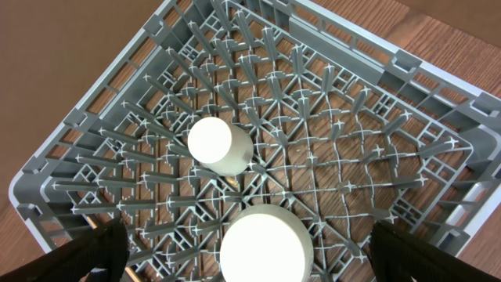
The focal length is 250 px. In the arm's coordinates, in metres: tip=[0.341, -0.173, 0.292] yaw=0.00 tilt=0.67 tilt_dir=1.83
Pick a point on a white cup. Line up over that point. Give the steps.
White cup: pixel (220, 142)
Where the gripper would land: (288, 206)
Offset right in the picture ~ -0.073 m
Offset up in the picture ~ 0.077 m
Picture right, in the arm's axes = (cos(yaw), sin(yaw)) = (cos(0.00), sin(0.00)) = (1.000, 0.000)
Picture up, in the arm's axes = (-sin(yaw), cos(yaw)) = (0.000, 1.000)
Move = offset right * picture right + offset up * picture up = -0.073 * (1.000, 0.000) + 0.077 * (0.000, 1.000) = (-0.073, 0.077) m
Target = tip + move = (0.341, -0.173) + (-0.073, 0.077) = (0.268, -0.096) m
Length of the move = sqrt((-0.073)**2 + 0.077**2) = 0.106 m
Lined up before the move (within 0.02 m)? 0.106 >= 0.02, so no
